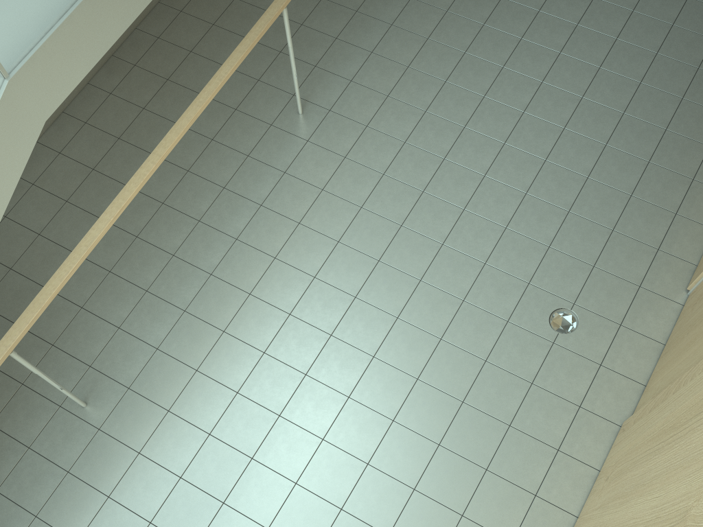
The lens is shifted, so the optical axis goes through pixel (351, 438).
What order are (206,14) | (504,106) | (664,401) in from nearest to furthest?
(664,401)
(504,106)
(206,14)

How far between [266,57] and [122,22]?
82.9 inches

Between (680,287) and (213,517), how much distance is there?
132 inches

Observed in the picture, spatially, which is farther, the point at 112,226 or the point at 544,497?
the point at 112,226

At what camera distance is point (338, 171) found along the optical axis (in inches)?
167

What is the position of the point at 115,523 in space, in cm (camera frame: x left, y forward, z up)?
(144, 355, -52)

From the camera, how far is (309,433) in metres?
3.66

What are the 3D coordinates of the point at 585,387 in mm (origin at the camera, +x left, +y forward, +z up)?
(-1470, 3668, 319)

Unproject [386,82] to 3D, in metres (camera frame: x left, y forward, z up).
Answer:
(-0.27, 4.46, 2.72)

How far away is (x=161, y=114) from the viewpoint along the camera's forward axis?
4477 millimetres

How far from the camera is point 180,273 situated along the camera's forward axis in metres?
4.05

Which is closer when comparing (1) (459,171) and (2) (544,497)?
(2) (544,497)

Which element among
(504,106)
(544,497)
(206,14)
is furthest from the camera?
(206,14)

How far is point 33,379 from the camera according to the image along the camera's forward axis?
3.86m

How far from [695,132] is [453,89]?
5.81 ft

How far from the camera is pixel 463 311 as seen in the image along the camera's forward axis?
3.86m

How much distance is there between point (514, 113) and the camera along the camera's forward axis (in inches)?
170

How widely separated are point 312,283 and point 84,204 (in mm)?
1830

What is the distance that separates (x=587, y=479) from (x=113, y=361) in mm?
3111

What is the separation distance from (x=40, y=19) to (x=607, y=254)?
3.42 metres

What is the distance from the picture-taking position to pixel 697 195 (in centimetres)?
404

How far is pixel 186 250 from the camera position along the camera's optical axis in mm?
4103
